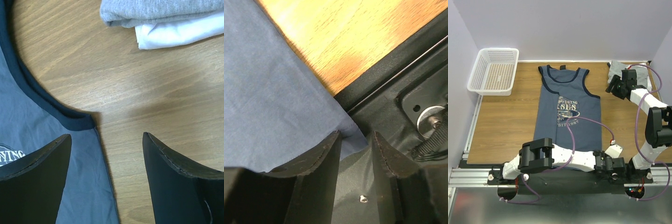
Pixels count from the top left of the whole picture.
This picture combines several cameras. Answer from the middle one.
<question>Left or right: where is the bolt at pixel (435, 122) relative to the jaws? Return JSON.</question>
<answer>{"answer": "right"}</answer>
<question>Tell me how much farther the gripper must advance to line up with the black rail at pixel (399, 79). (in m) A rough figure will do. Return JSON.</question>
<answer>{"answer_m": 0.03}</answer>
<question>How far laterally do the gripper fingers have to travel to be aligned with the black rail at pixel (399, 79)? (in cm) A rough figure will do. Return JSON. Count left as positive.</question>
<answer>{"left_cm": -4}</answer>
